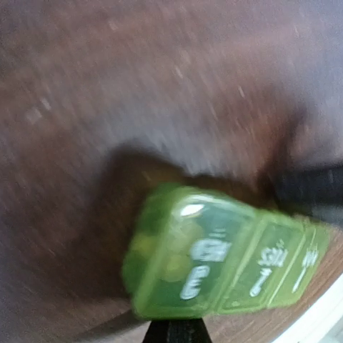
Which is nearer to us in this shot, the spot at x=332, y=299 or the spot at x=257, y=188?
the spot at x=257, y=188
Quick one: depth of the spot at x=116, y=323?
roughly 8.5 cm
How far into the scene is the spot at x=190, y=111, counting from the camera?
roughly 7.6 cm
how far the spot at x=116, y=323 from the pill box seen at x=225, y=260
roughly 5.8 cm
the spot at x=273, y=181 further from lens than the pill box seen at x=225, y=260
yes
